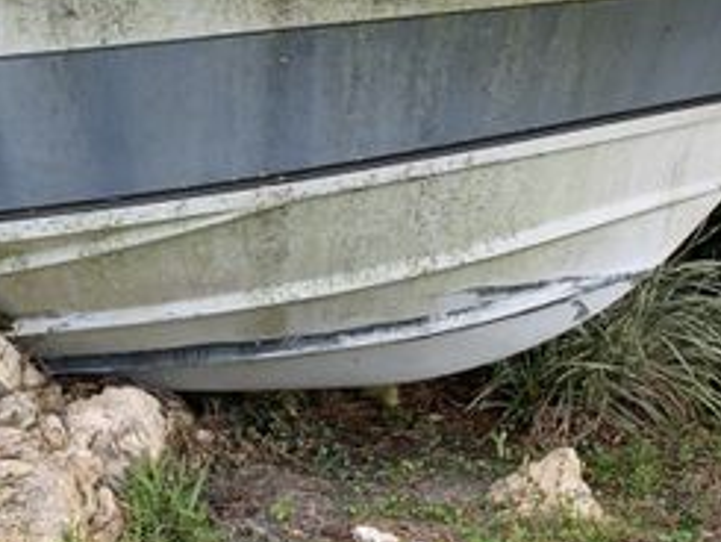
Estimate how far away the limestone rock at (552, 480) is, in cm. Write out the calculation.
Edges: (487, 497), (596, 497)
Real size ≈ 32.8 cm
Size in pixels = 596 - 487 = 109 px
Focal length ≈ 1460 px
Distance from the camera = focal length · real size / size in pixels = 1460 · 32.8 / 109 = 439.3 cm
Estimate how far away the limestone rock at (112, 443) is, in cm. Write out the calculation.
Edges: (75, 454), (163, 404)
Real size ≈ 29.0 cm
Size in pixels = √((163 - 75)² + (454 - 404)²) = 101 px
Distance from the camera = focal length · real size / size in pixels = 1460 · 29.0 / 101 = 419.2 cm
